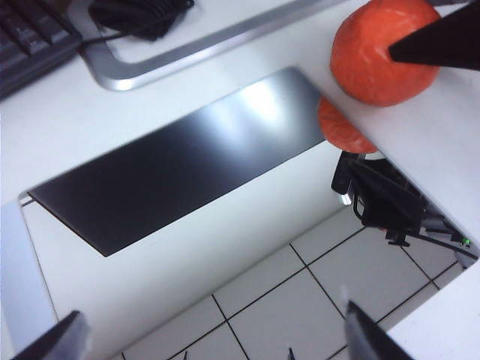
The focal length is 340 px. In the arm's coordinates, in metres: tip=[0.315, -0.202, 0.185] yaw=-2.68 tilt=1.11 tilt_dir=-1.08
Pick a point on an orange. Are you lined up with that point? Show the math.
Orange: at (375, 56)
Where the gripper would land if lowered straight down: below the picture
Error right in the picture ≈ 0.086 m
Error up in the picture ≈ 0.165 m
Picture right, in the arm's axes = (cos(yaw), sin(yaw)) = (cos(-2.68), sin(-2.68)) = (-0.895, -0.445)
Picture up, in the arm's axes = (-sin(yaw), cos(yaw)) = (0.445, -0.895)
Move = error right × picture right + error up × picture up = 0.086 × (-0.895, -0.445) + 0.165 × (0.445, -0.895) = (-0.004, -0.186) m
Goal = tip + move = (0.315, -0.202) + (-0.004, -0.186) = (0.311, -0.388) m
Distance to move = √((-0.004)² + (-0.186)²) = 0.186 m
Lined up (within 0.02 m)? 0.186 ≥ 0.02, so no
